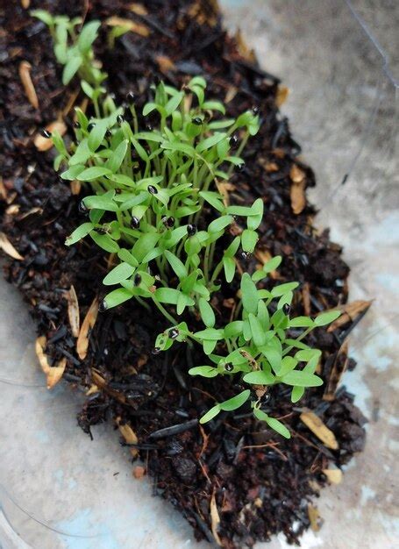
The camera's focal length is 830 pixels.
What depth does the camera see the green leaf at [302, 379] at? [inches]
It's about 7.5 in away.
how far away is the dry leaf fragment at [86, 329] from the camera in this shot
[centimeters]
Roughly 21.5 cm from the viewpoint.
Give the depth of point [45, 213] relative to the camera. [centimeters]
The depth is 21.9 cm.
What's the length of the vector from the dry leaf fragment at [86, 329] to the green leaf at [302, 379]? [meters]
Around 0.059 m.
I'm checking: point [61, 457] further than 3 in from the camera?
Yes
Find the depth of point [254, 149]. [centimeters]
About 24.4 cm.
